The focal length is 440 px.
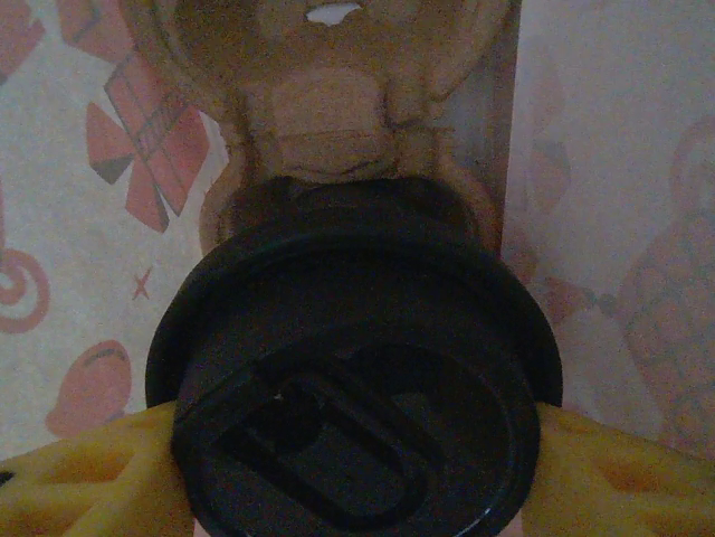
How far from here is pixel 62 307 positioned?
98 mm

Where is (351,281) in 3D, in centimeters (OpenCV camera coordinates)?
(-0.1, 0.2, 7.5)

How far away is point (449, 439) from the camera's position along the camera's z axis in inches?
3.09

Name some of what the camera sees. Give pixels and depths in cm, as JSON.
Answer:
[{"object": "brown moulded-pulp tray", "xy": [334, 113], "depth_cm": 13.5}]

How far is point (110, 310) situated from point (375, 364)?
0.08m

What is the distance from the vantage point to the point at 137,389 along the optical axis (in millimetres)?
122

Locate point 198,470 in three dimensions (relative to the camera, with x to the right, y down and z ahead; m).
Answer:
(-0.027, 0.035, 0.075)

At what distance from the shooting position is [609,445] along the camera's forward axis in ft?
0.24

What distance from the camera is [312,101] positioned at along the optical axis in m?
0.13

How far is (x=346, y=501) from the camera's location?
80 millimetres

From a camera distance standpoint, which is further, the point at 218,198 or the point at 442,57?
the point at 218,198

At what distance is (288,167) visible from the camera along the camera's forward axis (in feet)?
0.49

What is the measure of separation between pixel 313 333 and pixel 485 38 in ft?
0.32

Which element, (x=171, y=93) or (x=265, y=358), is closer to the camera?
(x=265, y=358)

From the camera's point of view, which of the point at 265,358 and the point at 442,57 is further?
the point at 442,57

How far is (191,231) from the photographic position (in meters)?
0.16

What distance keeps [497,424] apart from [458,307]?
2.2cm

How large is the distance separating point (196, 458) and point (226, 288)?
0.098 feet
